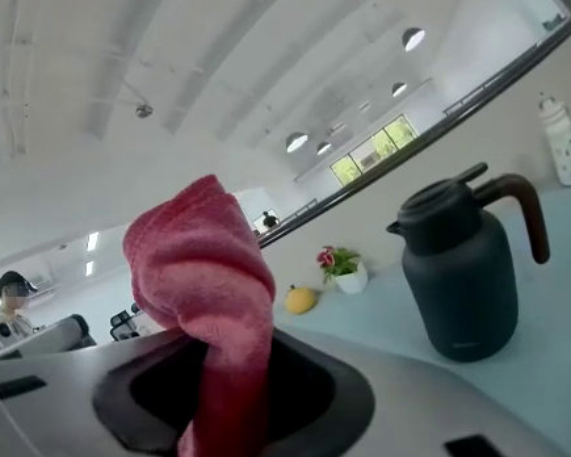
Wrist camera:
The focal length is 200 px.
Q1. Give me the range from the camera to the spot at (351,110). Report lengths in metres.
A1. 5.10 m

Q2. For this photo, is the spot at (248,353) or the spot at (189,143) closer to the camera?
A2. the spot at (248,353)

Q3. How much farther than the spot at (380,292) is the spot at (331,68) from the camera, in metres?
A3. 3.41 m

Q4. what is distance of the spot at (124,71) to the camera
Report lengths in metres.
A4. 1.39 m

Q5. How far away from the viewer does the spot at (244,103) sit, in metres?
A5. 3.67 m

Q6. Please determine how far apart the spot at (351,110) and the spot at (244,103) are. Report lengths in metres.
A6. 3.11 m

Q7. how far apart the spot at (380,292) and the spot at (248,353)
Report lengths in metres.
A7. 0.50 m

